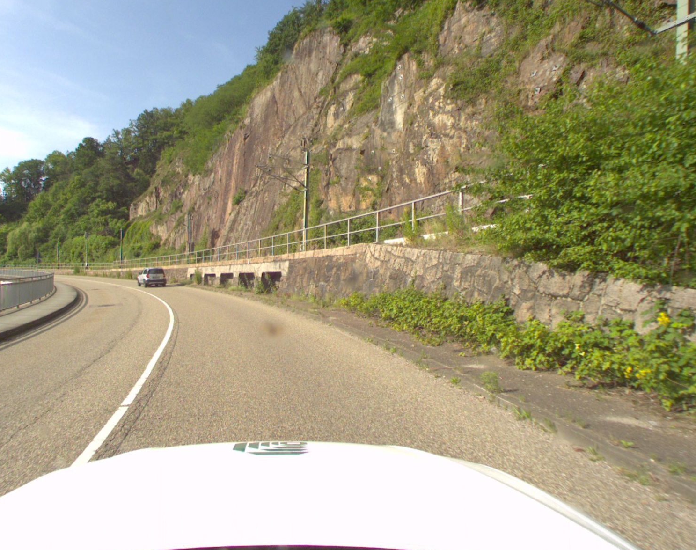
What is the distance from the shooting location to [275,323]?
1298 cm

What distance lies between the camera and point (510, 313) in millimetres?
8143

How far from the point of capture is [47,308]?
16941mm

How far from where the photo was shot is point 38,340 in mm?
10197

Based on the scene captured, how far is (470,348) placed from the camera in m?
7.98

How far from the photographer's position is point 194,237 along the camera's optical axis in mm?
62681

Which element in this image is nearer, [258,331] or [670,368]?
[670,368]

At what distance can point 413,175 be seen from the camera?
24328 millimetres

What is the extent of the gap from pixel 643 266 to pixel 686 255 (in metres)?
0.60

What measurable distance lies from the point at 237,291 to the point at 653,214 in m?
24.7

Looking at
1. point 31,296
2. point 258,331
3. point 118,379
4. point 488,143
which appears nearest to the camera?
point 118,379

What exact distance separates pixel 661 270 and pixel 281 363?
5.11 meters

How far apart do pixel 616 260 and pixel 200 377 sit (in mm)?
5531

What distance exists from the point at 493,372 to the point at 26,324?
1298 centimetres

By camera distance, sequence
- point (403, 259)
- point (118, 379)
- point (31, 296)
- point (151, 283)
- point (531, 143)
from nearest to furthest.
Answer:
point (118, 379), point (531, 143), point (403, 259), point (31, 296), point (151, 283)

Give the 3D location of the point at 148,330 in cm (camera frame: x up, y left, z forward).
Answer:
(-152, 554, 1169)

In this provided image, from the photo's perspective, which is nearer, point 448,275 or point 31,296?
point 448,275

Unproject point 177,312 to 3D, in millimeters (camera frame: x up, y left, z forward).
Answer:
(-1419, 6517, 16293)

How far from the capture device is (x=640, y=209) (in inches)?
206

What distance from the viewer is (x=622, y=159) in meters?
5.51

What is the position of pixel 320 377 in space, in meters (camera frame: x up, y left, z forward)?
(-1.44, 0.45, 6.47)

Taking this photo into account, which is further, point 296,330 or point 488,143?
point 296,330

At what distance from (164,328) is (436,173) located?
15.5 m
